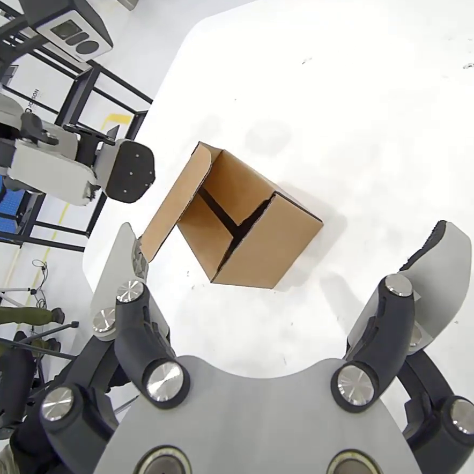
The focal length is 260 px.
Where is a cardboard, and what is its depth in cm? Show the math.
Pixel: (260, 225)
Edges: (206, 273), (264, 177)
Span in pixels = sqrt((264 - 206)^2 + (273 - 177)^2) = 112 px
Real span: about 8.8 cm
Distance = focal length * real span / span in pixels = 260 * 8.8 / 112 = 20.4 cm
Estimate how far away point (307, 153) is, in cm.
27.7
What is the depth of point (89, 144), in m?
0.212
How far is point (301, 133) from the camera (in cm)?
29.0
